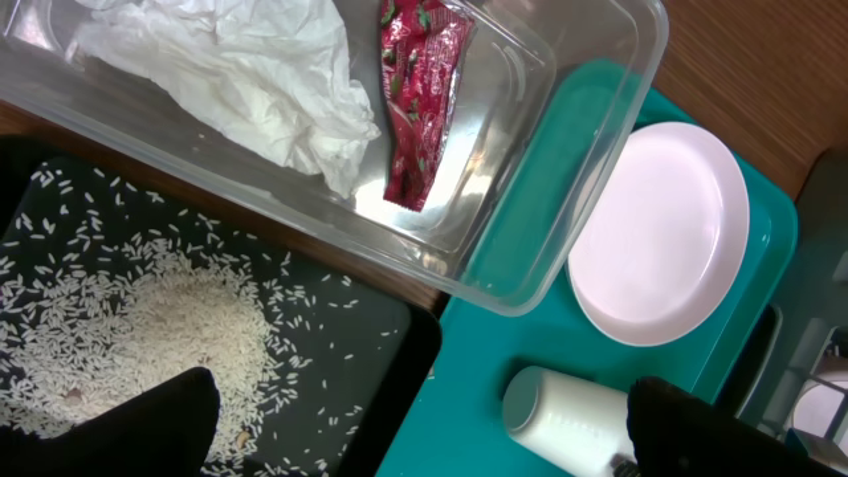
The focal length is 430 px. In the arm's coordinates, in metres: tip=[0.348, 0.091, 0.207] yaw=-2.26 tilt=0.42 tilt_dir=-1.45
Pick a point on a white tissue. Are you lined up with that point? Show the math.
White tissue: at (245, 57)
Where the gripper would land: (333, 244)
Gap right in the picture ~ -0.047 m
Gap up in the picture ~ 0.109 m
Picture right, in the arm's axes = (cos(yaw), sin(yaw)) = (cos(-2.26), sin(-2.26)) = (-0.636, -0.772)
Picture up, in the arm's axes = (-sin(yaw), cos(yaw)) = (0.772, -0.636)
Move = gap right * picture right + gap up * picture up = -0.047 * (-0.636, -0.772) + 0.109 * (0.772, -0.636) = (0.114, -0.033) m
Target = tip + move = (0.348, 0.091) + (0.114, -0.033) = (0.462, 0.058) m
Distance to move = sqrt(0.114**2 + (-0.033)**2) = 0.119 m
Lined up (within 0.02 m)? 0.119 >= 0.02, so no
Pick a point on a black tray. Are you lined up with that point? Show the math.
Black tray: at (375, 383)
Where the gripper would land: (333, 244)
Gap right in the picture ~ 0.030 m
Gap up in the picture ~ -0.109 m
Picture right, in the arm's axes = (cos(yaw), sin(yaw)) = (cos(-2.26), sin(-2.26)) = (-0.636, -0.772)
Picture up, in the arm's axes = (-sin(yaw), cos(yaw)) = (0.772, -0.636)
Move = gap right * picture right + gap up * picture up = 0.030 * (-0.636, -0.772) + (-0.109) * (0.772, -0.636) = (-0.103, 0.046) m
Target = tip + move = (0.348, 0.091) + (-0.103, 0.046) = (0.245, 0.137) m
Distance to move = sqrt((-0.103)**2 + 0.046**2) = 0.113 m
Lined up (within 0.02 m)? 0.113 >= 0.02, so no
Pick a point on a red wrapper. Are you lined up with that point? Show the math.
Red wrapper: at (425, 28)
Where the gripper would land: (333, 244)
Gap right in the picture ~ 0.055 m
Gap up in the picture ~ 0.133 m
Picture right, in the arm's axes = (cos(yaw), sin(yaw)) = (cos(-2.26), sin(-2.26)) = (-0.636, -0.772)
Picture up, in the arm's axes = (-sin(yaw), cos(yaw)) = (0.772, -0.636)
Move = gap right * picture right + gap up * picture up = 0.055 * (-0.636, -0.772) + 0.133 * (0.772, -0.636) = (0.068, -0.127) m
Target = tip + move = (0.348, 0.091) + (0.068, -0.127) = (0.416, -0.036) m
Distance to move = sqrt(0.068**2 + (-0.127)**2) = 0.144 m
Lined up (within 0.02 m)? 0.144 >= 0.02, so no
